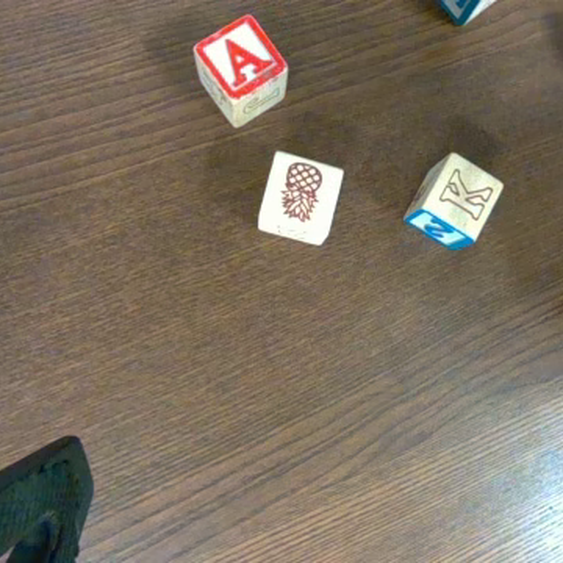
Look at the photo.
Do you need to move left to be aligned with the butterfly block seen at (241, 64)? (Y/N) Y
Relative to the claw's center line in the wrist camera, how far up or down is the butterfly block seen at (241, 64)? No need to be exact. up 6 cm
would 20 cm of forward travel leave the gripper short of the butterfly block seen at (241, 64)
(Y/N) N
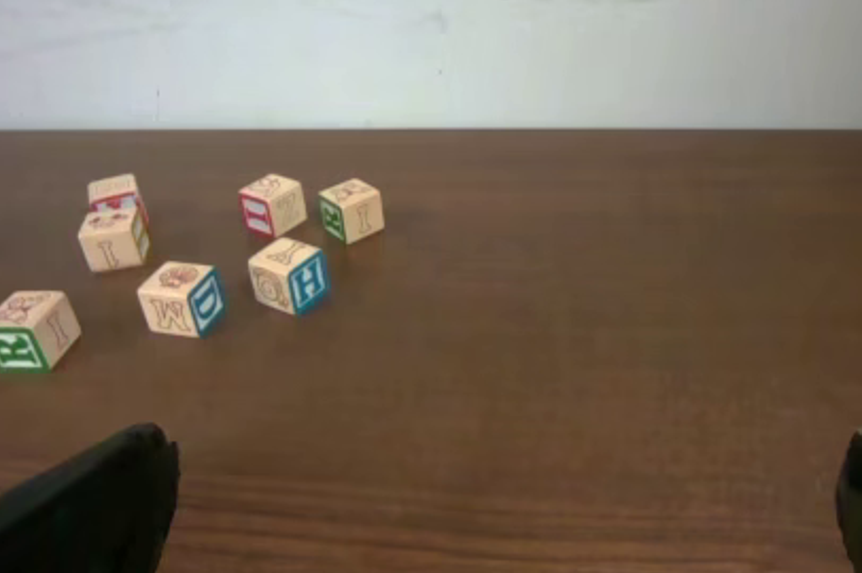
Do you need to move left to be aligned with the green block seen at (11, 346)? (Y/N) Y
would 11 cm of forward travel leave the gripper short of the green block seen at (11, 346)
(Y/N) Y
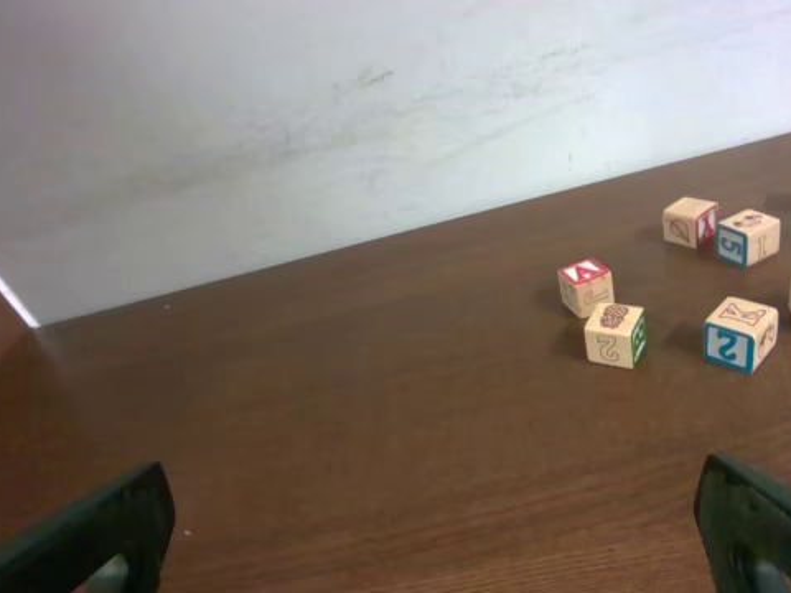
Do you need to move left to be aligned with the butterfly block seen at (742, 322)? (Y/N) N
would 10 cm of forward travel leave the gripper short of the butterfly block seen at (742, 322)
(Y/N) Y
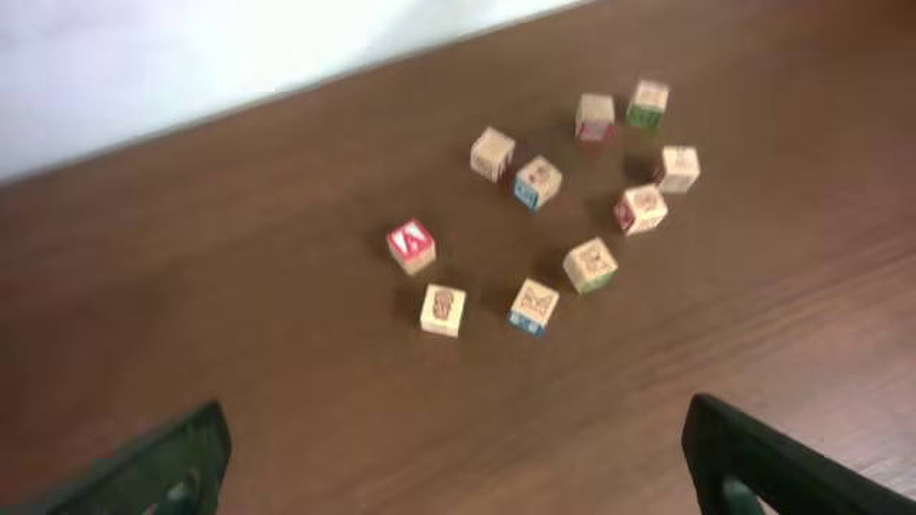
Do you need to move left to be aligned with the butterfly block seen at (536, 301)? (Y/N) N
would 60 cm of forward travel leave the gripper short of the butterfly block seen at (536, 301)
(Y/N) N
